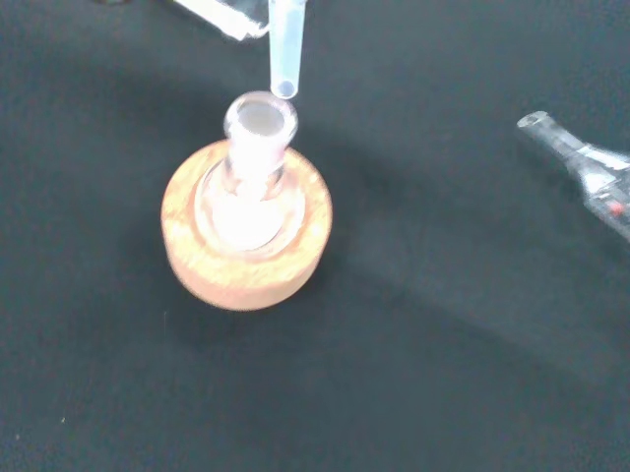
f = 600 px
Is point [392, 372] nearer than 100mm to the camera or not? -> No
Determine the distance from point [378, 161] to point [20, 321]. (in millimeters) -> 198mm
Could you work out the distance between point [270, 245] and point [392, 372]? (in millimeters) -> 87mm
how far point [43, 170] from point [164, 334]
(in millimeters) -> 105mm
does the camera sit more than 100mm from point [270, 245] -> Yes
Let me know the depth of point [20, 321]. (in millimeters) -> 275mm
For this image, determine the depth of point [378, 161]. (in millimeters) -> 339mm
Give me the range from the camera to point [164, 334]. (in millimeters) -> 283mm
